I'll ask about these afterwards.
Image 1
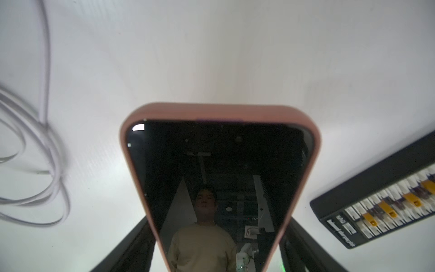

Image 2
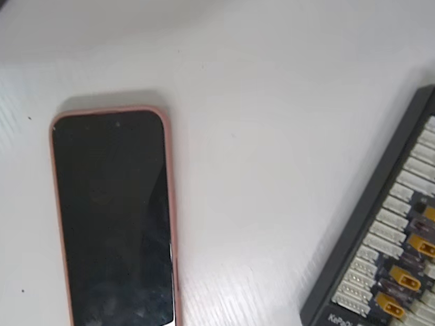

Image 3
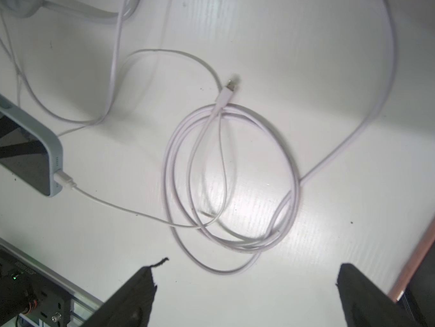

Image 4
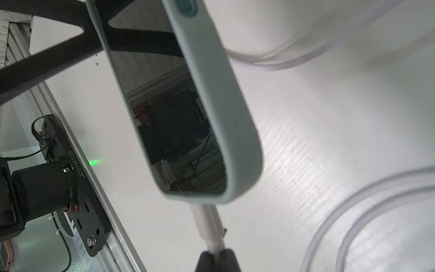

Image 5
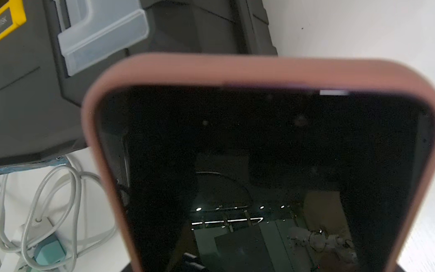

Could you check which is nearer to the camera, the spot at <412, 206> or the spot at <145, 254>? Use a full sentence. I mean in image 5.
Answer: In the comparison between the spot at <412, 206> and the spot at <145, 254>, the closer to the camera is the spot at <412, 206>.
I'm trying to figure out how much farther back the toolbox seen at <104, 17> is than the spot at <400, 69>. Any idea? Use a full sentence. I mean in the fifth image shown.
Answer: The additional distance from the camera to the toolbox seen at <104, 17>, beyond the spot at <400, 69>, is 13.7 cm.
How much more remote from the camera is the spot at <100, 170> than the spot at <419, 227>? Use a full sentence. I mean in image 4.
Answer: The depth gap between the spot at <419, 227> and the farther spot at <100, 170> is 19.9 cm.
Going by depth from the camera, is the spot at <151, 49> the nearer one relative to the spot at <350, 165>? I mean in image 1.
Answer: yes
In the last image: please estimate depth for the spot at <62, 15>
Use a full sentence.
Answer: The scene depth at the spot at <62, 15> is 21.0 cm.
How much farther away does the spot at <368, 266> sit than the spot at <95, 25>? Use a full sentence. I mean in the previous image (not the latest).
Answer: Measured from the camera, the spot at <368, 266> sits behind the spot at <95, 25> by 3.3 cm.
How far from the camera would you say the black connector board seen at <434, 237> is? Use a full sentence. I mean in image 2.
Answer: The black connector board seen at <434, 237> is at a depth of 20.1 cm.
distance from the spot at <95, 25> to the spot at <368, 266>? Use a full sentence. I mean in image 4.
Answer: The vector from the spot at <95, 25> to the spot at <368, 266> has a length of 19.2 cm.
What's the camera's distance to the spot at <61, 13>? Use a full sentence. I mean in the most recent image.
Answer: The range from the camera to the spot at <61, 13> is 21.0 cm.
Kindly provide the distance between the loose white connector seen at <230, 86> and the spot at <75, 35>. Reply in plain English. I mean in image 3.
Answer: Straight-line distance, the loose white connector seen at <230, 86> to the spot at <75, 35>: 20.6 cm.
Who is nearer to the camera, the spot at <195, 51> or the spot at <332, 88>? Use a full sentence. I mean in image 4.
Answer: Comparing the spot at <195, 51> and the spot at <332, 88>, the smaller distance from the camera belongs to the spot at <195, 51>.
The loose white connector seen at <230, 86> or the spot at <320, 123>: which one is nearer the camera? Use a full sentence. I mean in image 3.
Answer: In the depth comparison of the loose white connector seen at <230, 86> and the spot at <320, 123>, the closer one is the spot at <320, 123>.
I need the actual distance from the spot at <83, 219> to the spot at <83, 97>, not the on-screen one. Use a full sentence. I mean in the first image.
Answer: The spot at <83, 97> lies at a distance from the spot at <83, 219> of about 14.5 cm.
